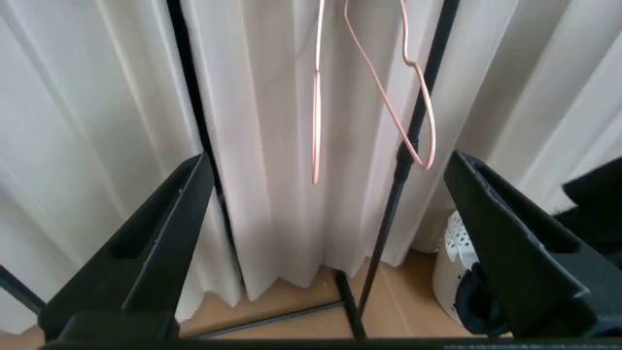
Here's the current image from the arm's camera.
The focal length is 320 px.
Question: How far away from the viewer does the spot at pixel (x=134, y=17) sit, in cm?
Answer: Approx. 49.5 centimetres

Question: Tell me how far it is between the spot at pixel (x=301, y=107) and the spot at pixel (x=266, y=261). Give it in cm.
Answer: Approx. 63.3 centimetres

Question: How much deeper does the spot at pixel (x=266, y=261) sit in the image than the spot at pixel (x=52, y=63), in cm?
Answer: Approx. 60.5 centimetres

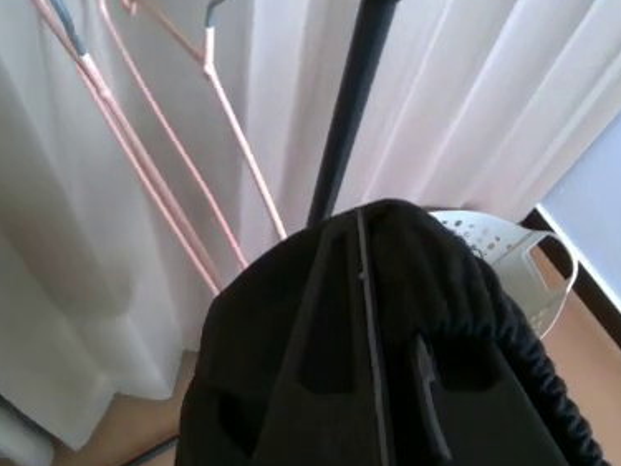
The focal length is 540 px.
Question: How far away from the viewer does the spot at pixel (x=605, y=193) sit, in cm?
Answer: Approx. 140.2 centimetres

Question: Tell me how far it is between the spot at pixel (x=153, y=355) and the spot at pixel (x=159, y=388). Give it in cm.
Answer: Approx. 21.5 centimetres

Question: How much deeper does the spot at pixel (x=159, y=388) sit in the image than the spot at pixel (x=156, y=186), in cm?
Answer: Approx. 42.2 centimetres

